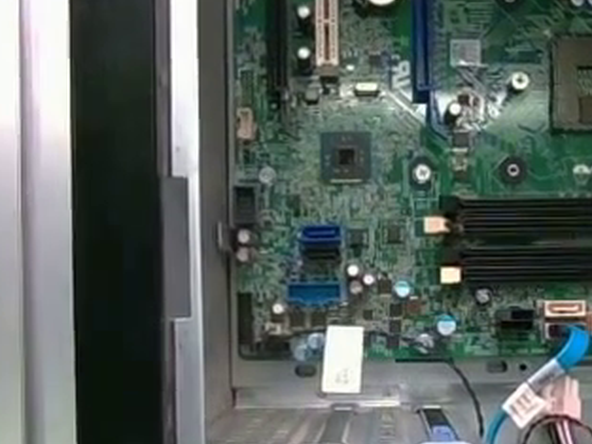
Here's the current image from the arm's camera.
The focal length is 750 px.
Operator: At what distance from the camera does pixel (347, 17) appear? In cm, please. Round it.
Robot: Around 33 centimetres
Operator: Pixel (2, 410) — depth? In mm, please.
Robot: Around 349 millimetres
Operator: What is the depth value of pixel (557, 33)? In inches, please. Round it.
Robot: Around 13 inches
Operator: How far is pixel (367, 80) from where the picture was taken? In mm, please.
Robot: Around 330 millimetres
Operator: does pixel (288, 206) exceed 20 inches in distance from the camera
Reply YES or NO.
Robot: NO
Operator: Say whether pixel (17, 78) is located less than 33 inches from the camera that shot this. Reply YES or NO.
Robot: YES
